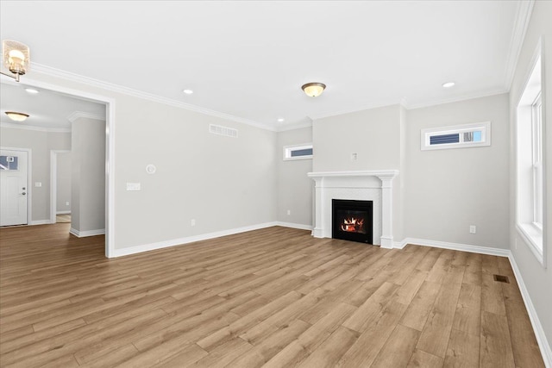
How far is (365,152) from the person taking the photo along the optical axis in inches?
200

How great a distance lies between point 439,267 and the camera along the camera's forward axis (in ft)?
11.6

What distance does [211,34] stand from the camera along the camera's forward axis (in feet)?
8.70

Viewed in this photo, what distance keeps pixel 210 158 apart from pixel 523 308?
525cm

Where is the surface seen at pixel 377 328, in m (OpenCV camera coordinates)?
(0.83, 1.19, 2.04)

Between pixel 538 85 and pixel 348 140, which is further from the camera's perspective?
pixel 348 140

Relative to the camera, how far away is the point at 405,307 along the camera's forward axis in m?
2.40

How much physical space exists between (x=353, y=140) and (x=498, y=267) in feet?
10.3

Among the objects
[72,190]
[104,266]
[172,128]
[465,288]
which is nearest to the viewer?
[465,288]

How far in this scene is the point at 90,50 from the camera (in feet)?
9.80

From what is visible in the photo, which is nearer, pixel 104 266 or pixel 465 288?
pixel 465 288

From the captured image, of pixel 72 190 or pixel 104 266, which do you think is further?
pixel 72 190

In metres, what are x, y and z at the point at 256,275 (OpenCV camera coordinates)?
(-0.25, 1.19, 3.22)

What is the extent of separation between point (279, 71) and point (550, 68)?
274 centimetres

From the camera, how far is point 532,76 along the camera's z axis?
7.49 ft

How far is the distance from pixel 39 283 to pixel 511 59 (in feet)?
21.2

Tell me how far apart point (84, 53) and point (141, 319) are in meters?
3.16

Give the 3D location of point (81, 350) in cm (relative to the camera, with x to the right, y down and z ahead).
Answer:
(-139, 119, 176)

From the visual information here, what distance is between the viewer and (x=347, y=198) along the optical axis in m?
5.28

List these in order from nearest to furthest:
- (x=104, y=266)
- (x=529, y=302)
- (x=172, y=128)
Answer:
1. (x=529, y=302)
2. (x=104, y=266)
3. (x=172, y=128)

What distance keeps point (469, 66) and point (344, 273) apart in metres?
3.29

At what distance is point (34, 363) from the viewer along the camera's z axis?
1.63 m

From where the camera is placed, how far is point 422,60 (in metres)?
3.22
